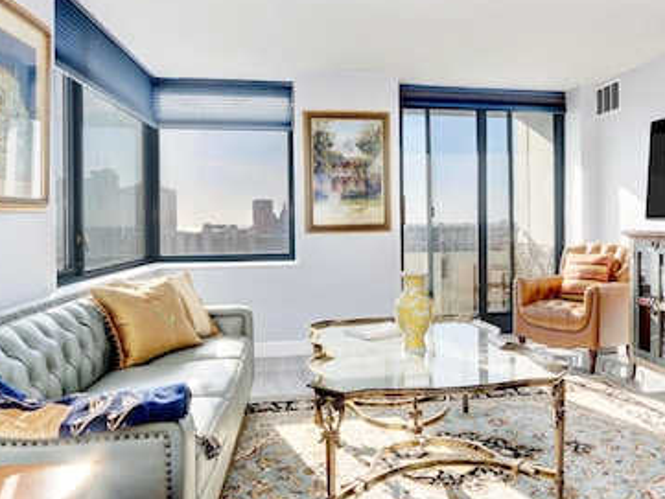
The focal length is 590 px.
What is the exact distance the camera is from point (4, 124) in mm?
2680

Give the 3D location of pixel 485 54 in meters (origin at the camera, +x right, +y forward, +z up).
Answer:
(1.23, 4.52, 1.56)

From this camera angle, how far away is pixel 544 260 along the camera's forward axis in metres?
5.89

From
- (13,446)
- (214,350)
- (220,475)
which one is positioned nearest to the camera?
(13,446)

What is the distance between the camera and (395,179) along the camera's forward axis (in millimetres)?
5365

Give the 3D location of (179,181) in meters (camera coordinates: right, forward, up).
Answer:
(-1.38, 5.67, 0.64)

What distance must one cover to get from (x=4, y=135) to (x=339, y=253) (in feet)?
10.1

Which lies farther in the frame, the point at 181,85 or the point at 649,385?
the point at 181,85

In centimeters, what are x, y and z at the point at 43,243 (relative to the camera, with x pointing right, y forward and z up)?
(-140, 313, 3)

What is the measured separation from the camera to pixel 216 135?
18.6 feet

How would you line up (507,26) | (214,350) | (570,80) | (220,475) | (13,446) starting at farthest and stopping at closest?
(570,80) → (507,26) → (214,350) → (220,475) → (13,446)

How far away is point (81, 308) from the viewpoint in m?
2.98

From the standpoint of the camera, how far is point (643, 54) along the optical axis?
4364 millimetres

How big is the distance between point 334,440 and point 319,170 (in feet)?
11.4

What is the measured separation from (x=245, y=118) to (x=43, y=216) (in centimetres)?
277

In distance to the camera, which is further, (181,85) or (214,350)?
(181,85)

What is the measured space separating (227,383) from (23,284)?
1.07 m

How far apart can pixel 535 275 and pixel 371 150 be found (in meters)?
2.17

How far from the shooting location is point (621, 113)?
498 centimetres

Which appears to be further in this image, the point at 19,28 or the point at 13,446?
the point at 19,28

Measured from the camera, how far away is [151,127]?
5556mm

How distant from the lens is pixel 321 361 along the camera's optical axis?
8.54ft

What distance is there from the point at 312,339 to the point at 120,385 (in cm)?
86
